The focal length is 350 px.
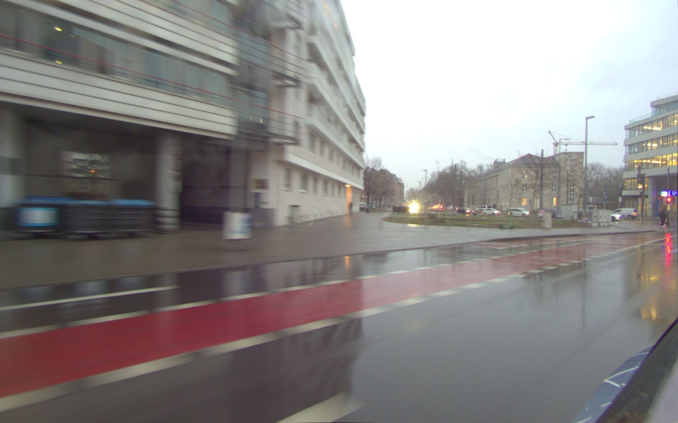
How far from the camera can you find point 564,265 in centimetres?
952

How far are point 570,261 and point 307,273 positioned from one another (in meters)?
19.6

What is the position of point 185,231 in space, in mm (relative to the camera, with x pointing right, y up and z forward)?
(-6762, -1041, 15909)

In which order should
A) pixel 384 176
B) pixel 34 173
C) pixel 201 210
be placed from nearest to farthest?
pixel 34 173 < pixel 201 210 < pixel 384 176

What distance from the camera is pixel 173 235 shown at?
14.1 meters

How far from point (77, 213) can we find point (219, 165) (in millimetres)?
10338

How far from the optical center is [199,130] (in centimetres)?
1564

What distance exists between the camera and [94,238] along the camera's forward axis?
12597mm

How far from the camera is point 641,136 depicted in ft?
250

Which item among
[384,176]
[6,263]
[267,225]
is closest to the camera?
[6,263]

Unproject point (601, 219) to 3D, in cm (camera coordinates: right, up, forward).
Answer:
(2223, -99, 2922)

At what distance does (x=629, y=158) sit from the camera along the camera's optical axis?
79.6 metres

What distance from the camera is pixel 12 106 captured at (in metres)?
12.7

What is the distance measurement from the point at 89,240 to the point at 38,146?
6334mm

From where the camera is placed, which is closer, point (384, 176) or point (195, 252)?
point (195, 252)

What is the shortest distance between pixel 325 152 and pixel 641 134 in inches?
3236

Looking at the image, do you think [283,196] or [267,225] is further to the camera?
[283,196]

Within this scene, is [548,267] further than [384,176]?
No

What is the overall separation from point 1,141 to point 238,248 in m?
8.93

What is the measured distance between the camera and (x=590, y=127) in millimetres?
28325

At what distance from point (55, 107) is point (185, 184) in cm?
1052

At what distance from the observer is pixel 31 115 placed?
13224 millimetres

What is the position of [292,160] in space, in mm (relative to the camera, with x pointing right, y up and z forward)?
(-2590, 2815, 21778)
